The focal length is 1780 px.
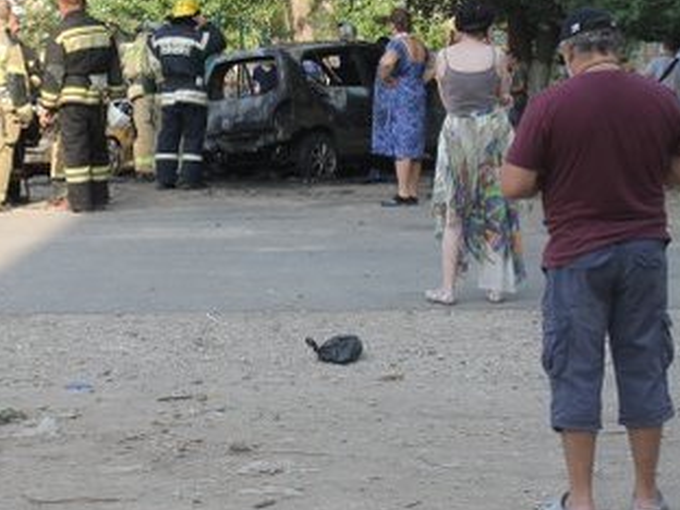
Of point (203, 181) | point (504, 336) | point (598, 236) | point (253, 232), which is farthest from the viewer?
point (203, 181)

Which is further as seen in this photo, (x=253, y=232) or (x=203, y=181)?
(x=203, y=181)

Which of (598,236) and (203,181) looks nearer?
(598,236)

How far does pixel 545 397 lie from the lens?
27.2 feet

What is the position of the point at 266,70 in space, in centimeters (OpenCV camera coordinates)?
(-83, -211, 2030)

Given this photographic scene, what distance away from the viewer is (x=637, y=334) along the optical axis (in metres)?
6.10

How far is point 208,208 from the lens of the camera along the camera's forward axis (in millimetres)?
17201

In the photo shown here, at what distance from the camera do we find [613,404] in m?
8.03

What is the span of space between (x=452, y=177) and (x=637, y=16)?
671cm

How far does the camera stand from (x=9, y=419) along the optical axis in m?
7.82

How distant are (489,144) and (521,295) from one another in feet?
3.40

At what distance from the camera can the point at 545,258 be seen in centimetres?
616

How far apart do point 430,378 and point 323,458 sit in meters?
1.71

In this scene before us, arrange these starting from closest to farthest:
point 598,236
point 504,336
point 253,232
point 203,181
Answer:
point 598,236
point 504,336
point 253,232
point 203,181

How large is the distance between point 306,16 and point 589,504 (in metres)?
35.6

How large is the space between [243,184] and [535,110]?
1407 cm

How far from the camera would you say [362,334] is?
32.4 ft

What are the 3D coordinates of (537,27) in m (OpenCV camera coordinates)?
(2.53, -2.92, 22.84)

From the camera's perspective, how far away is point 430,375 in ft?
28.8

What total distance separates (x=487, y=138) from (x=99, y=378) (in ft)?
10.4

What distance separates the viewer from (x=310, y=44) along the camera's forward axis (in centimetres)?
2080

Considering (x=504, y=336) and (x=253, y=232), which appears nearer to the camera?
(x=504, y=336)

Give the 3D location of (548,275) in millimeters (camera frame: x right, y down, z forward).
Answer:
(719, 71, 6185)
